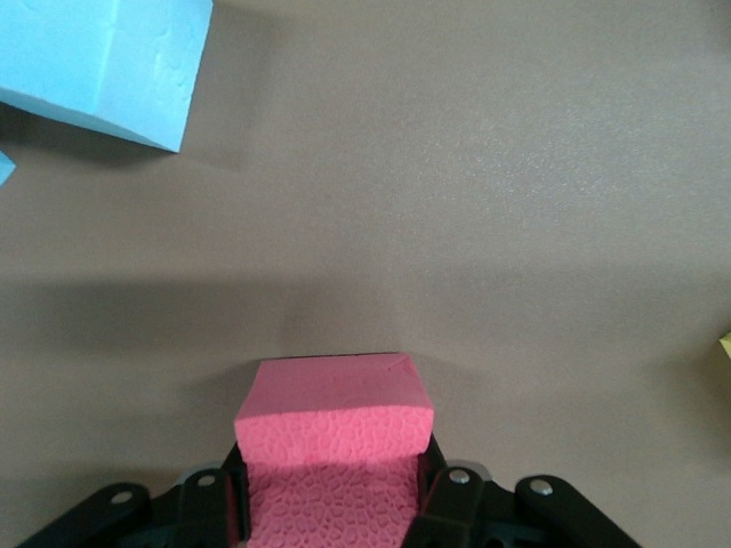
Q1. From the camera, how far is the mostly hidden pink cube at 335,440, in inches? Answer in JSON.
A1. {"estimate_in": 4.8}

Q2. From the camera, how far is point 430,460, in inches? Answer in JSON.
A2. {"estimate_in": 4.9}

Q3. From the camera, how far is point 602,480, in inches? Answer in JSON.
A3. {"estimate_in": 7.7}

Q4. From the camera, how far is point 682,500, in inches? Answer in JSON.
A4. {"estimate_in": 7.8}

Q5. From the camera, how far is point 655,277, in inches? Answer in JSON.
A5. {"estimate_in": 7.4}

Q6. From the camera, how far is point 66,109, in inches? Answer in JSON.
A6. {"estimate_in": 4.8}

